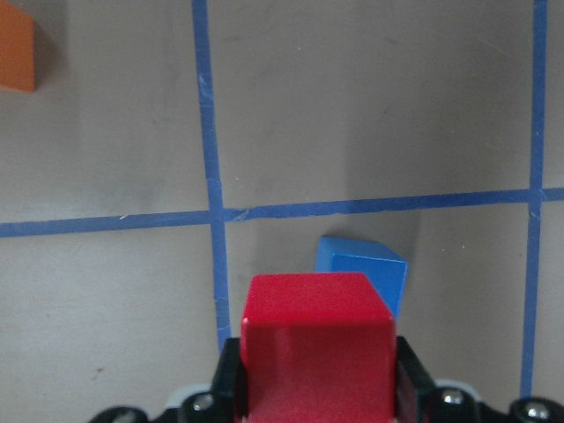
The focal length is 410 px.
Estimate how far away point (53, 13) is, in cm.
26.6
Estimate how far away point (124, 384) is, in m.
0.306
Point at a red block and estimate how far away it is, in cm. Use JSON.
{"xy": [318, 330], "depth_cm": 13.3}
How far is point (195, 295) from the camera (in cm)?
30.0
